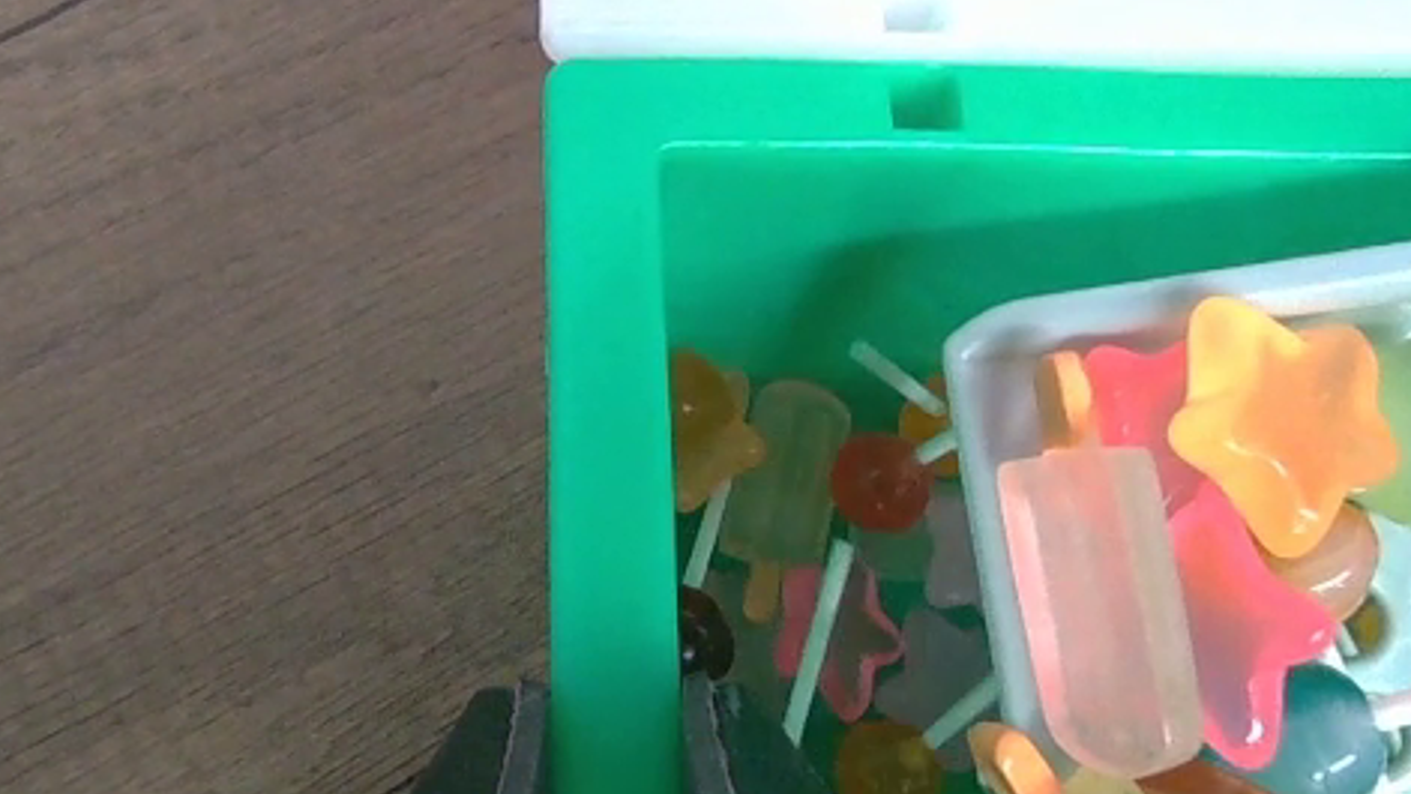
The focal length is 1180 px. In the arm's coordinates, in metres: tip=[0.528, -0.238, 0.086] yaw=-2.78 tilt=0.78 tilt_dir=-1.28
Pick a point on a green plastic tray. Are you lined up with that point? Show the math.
Green plastic tray: pixel (762, 214)
Going straight down, the gripper lands at: (618, 755)
Offset right in the image ~ 0.015 m
Offset up in the image ~ 0.051 m
Image right, in the arm's axes = (cos(yaw), sin(yaw)) = (cos(-2.78), sin(-2.78)) = (-0.935, -0.354)
Image up, in the arm's axes = (-sin(yaw), cos(yaw)) = (0.354, -0.935)
Move = offset right * image right + offset up * image up = 0.015 * (-0.935, -0.354) + 0.051 * (0.354, -0.935) = (0.004, -0.053) m
Target = tip + move = (0.528, -0.238) + (0.004, -0.053) = (0.532, -0.291) m
Distance to move = sqrt(0.004**2 + (-0.053)**2) = 0.053 m
Lined up (within 0.02 m)? 0.053 >= 0.02, so no
